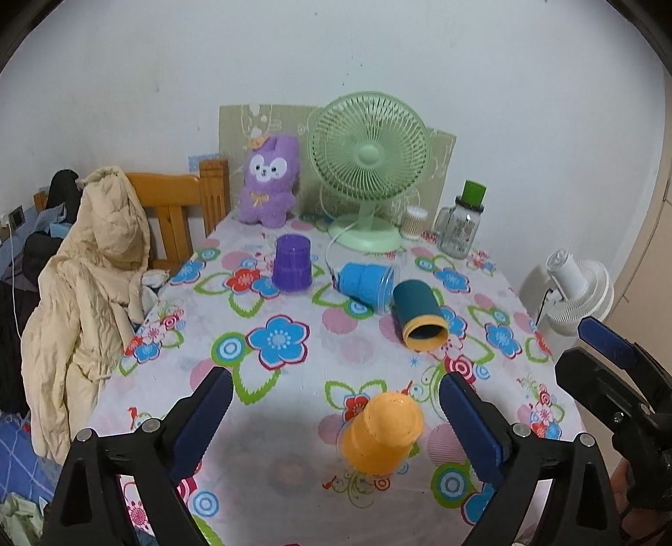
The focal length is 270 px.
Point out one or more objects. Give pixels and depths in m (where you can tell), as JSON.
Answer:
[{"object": "beige jacket", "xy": [89, 273]}, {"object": "cotton swab holder", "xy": [414, 221], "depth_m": 0.633}, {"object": "purple plush toy", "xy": [269, 181], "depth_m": 0.566}, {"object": "white fan", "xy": [571, 291]}, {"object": "blue cup", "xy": [366, 284], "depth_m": 0.396}, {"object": "orange cup", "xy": [381, 433], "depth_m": 0.181}]

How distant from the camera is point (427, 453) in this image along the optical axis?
0.23 meters

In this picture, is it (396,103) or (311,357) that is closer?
(311,357)

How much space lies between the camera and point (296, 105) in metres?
0.55

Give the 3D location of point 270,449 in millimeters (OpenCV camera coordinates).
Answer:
(-67, 176, 224)

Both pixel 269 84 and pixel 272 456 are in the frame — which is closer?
pixel 272 456

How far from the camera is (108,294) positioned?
438 mm

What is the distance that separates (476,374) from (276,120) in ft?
2.19

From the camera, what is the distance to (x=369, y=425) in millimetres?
186

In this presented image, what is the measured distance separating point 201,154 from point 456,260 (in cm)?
70.9

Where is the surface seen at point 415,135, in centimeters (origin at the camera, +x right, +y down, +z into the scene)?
(13.6, -23.9, 40.8)

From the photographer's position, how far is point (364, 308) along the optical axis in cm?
42.1

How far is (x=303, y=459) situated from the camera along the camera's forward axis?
219 mm

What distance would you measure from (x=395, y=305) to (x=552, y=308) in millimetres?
662

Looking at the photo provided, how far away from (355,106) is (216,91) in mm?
393

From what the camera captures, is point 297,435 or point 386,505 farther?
point 297,435

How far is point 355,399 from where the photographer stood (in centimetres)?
28.7

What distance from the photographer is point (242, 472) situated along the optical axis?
196 millimetres
